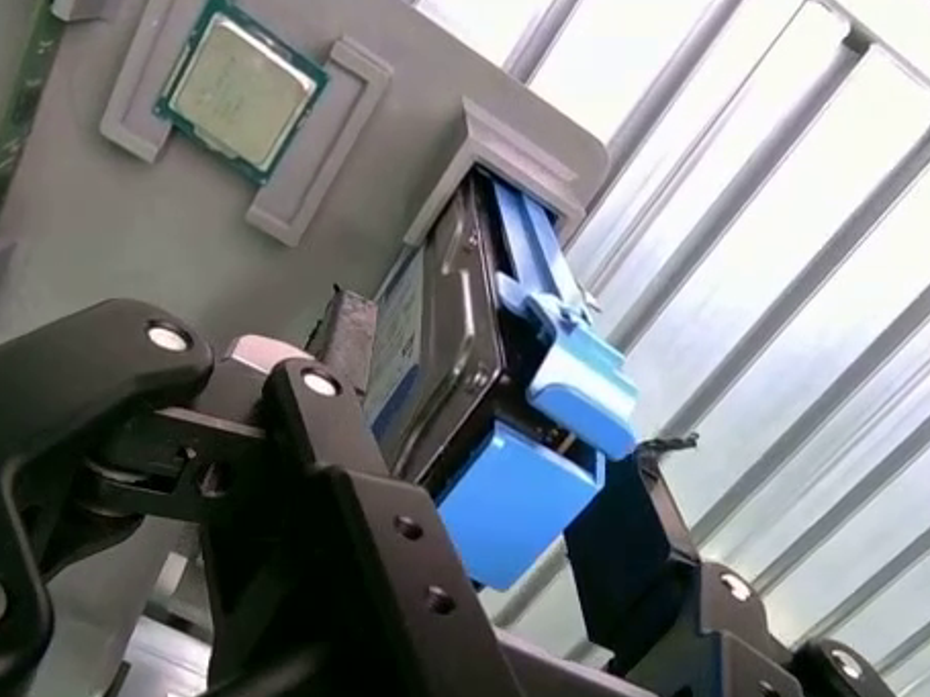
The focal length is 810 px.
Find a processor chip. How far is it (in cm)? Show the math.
Location: (240, 93)
Endpoints: (186, 53), (296, 124)
Span in the image = sqrt((296 - 186)^2 + (124 - 53)^2) = 131 px
True span ≈ 3.5 cm
Distance from the camera = focal length * true span / span in the image = 810 * 3.5 / 131 = 21.6 cm
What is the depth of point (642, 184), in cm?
25.6
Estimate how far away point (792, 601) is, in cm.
34.3
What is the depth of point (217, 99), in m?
0.226
